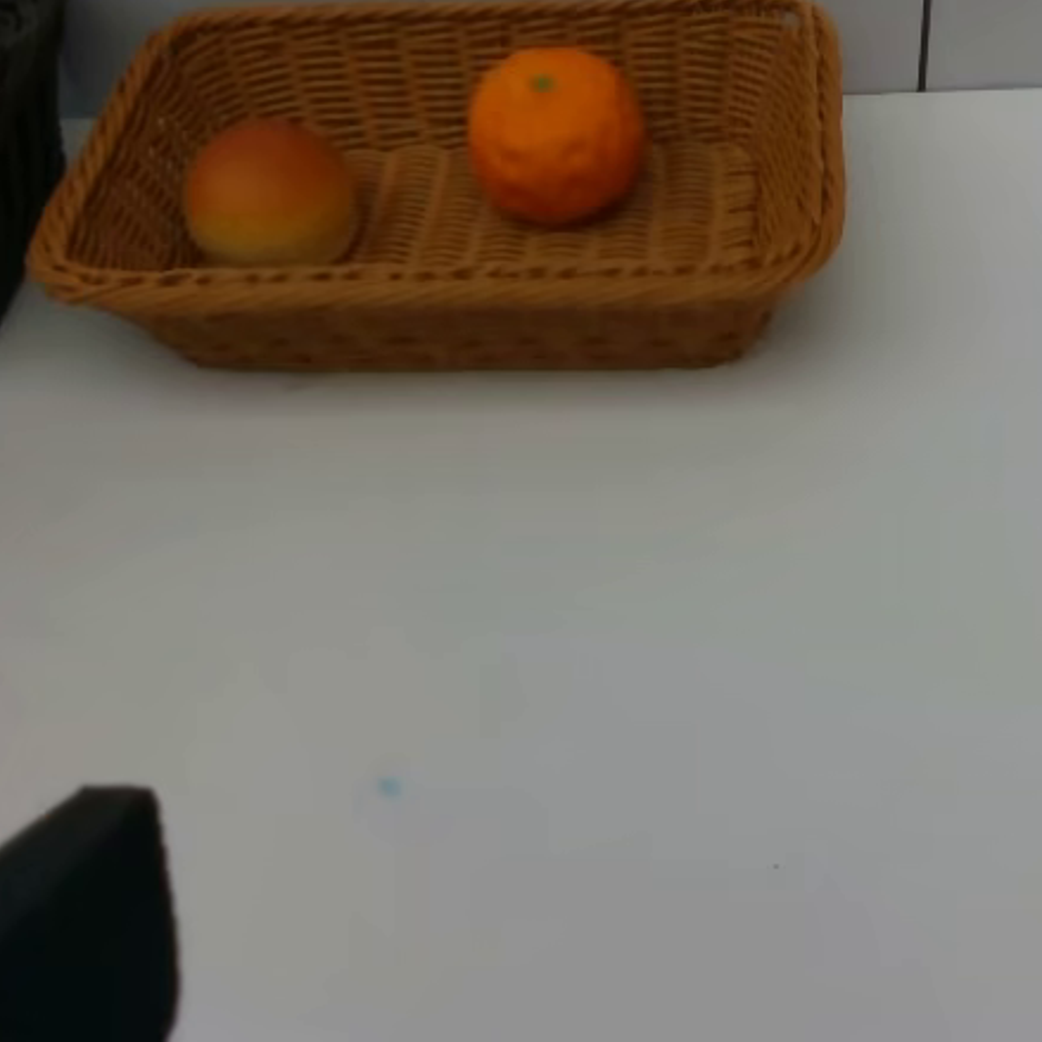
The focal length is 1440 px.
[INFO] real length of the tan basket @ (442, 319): 288 mm
